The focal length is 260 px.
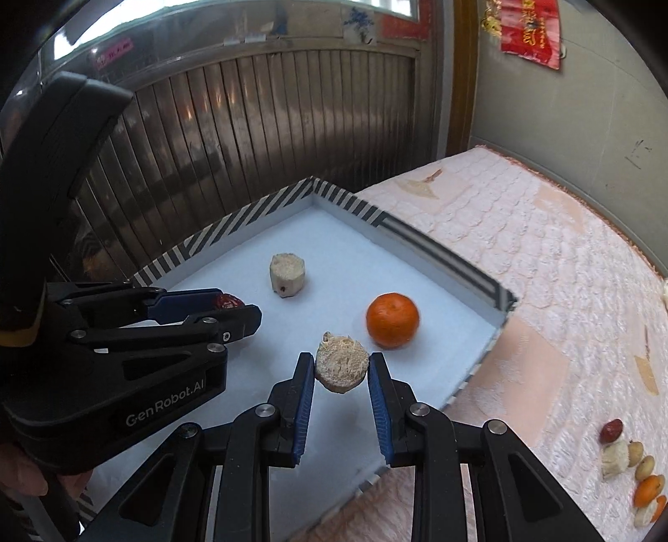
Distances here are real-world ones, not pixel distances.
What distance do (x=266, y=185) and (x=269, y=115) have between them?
11.2 cm

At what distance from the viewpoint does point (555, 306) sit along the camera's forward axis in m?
0.174

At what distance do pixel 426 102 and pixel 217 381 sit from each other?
2.159ft

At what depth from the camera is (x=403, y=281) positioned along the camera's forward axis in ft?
0.652

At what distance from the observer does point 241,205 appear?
35.3 centimetres

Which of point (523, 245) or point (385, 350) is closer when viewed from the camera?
point (385, 350)

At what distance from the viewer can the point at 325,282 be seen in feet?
0.664

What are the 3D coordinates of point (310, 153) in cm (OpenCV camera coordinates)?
(-4.1, -23.5, 37.6)

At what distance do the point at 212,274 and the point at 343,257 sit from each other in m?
0.120

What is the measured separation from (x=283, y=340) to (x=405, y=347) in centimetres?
8.2

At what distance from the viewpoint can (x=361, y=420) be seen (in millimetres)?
135

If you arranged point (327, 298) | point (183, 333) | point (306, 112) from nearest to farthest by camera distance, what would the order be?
point (183, 333) < point (327, 298) < point (306, 112)

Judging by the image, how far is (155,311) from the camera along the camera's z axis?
0.389ft

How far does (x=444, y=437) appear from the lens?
6.2cm

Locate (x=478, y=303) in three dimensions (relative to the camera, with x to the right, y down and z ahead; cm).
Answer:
(10.5, 0.5, 16.9)

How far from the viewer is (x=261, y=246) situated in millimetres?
235

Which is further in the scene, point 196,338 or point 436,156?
point 436,156

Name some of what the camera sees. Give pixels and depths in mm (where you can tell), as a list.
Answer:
- red festive paper hanging (530, 33)
- scuffed grey plastered wall (585, 124)
- pink quilted bedspread (521, 259): 213 mm
